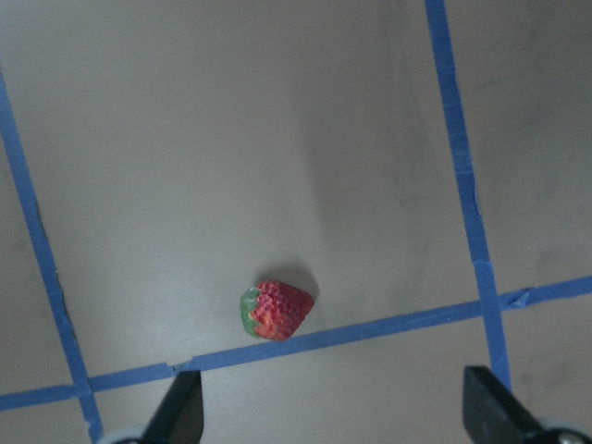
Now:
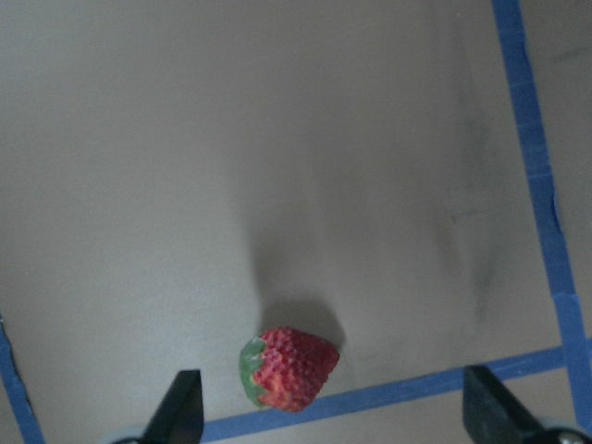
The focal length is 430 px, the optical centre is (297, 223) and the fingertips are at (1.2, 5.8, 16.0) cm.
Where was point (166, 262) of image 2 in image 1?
[185, 229]
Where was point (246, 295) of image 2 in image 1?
[245, 256]
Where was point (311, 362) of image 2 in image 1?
[293, 304]
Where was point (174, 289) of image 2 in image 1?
[190, 250]
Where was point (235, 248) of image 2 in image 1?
[238, 220]
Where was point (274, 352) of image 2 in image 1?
[266, 297]
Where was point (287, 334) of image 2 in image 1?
[275, 284]
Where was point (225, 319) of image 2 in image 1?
[229, 274]
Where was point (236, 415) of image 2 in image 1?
[234, 348]
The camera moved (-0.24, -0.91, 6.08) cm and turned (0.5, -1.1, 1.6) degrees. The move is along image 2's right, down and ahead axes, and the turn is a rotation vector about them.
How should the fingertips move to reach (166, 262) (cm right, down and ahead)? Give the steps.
Same point in image 1: (185, 229)
Lens distortion: small
With the camera's turn undone = (185, 229) rotated by (-0.5, 1.1, -1.6) degrees = (194, 236)
Disparity in x = 194 - 166 = 28 px
Pixels from centre = 194 - 297 = -103 px
Depth = (focal length * move right - pixels from centre * move ahead) / disparity = (430 * (-0.24) - (-103) * 6.08) / 28 = (-103.2 - (-626.24)) / 28 = 523.04 / 28 = 18.7 cm
Right of the camera = (x - centre x) * depth / focal length = (166 - 297) * 18.7 / 430 = -5.7 cm
Down from the camera = (y - centre y) * depth / focal length = (262 - 223) * 18.7 / 430 = 1.7 cm
Offset = (right, down, depth) - fingertips = (-5.7, 1.7, 18.7) - (1.2, 5.8, 16.0) = (-6.9, -4.1, 2.7) cm
Would closing now pinch that exact spot? no
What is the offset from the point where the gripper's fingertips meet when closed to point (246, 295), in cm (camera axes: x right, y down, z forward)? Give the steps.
Same point in image 1: (245, 256)
Lens distortion: small
With the camera's turn undone = (245, 256) rotated by (-0.5, 1.1, -1.6) degrees = (254, 261)
Disparity in y = 261 - 295 = -34 px
Pixels from centre = 261 - 223 = 38 px
Depth = (focal length * move down - pixels from centre * move ahead) / disparity = (430 * (-0.91) - 38 * 6.08) / (-34) = (-391.3 - 231.04) / (-34) = -622.34 / (-34) = 18.3 cm
Right of the camera = (x - centre x) * depth / focal length = (246 - 297) * 18.3 / 430 = -2.2 cm
Down from the camera = (y - centre y) * depth / focal length = (295 - 223) * 18.3 / 430 = 3.1 cm
Offset = (right, down, depth) - fingertips = (-2.2, 3.1, 18.3) - (1.2, 5.8, 16.0) = (-3.4, -2.7, 2.3) cm
Would closing now pinch that exact spot? no
